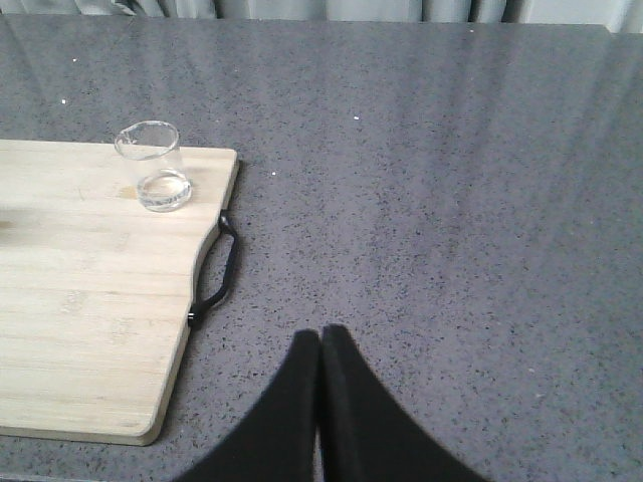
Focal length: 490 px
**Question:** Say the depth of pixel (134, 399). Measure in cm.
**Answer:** approx. 30.0 centimeters

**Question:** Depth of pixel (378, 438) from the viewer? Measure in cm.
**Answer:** approx. 7.1 centimeters

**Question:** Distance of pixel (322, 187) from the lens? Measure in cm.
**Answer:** approx. 46.4 centimeters

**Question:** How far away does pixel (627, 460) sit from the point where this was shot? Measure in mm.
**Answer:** approx. 292 millimeters

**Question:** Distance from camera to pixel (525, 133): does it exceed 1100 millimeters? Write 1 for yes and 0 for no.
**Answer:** 0

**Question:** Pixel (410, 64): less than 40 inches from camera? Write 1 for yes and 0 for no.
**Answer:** 1

